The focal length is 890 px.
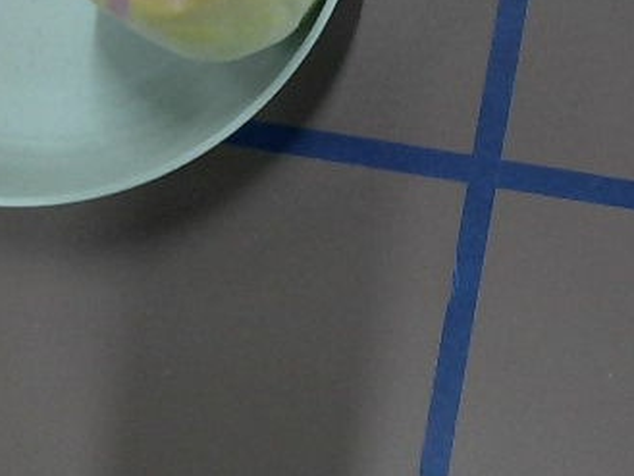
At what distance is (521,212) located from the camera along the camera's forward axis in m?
0.304

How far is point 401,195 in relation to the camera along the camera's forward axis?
0.310m

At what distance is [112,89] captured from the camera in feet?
1.037

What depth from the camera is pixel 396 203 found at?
310mm

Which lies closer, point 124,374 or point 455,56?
point 455,56

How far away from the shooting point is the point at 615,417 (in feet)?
0.996

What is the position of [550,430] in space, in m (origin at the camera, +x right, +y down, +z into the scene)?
(0.081, 0.067, 0.307)

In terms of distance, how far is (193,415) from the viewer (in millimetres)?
326

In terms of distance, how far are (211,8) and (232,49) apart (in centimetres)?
2.0

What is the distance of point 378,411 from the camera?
0.316m

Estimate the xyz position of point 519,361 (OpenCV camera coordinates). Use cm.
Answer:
(7.0, 4.3, 30.7)

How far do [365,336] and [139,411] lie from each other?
85 mm

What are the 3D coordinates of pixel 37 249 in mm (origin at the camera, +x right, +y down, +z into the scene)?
(-100, 4, 331)

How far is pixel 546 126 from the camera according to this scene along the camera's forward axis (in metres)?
0.300

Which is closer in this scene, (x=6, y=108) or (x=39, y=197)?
(x=39, y=197)

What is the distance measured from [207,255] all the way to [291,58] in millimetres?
81

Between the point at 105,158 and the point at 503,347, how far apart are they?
0.151 metres

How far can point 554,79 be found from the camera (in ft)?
0.981

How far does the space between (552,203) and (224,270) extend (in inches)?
4.63

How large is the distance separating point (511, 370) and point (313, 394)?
0.070 meters
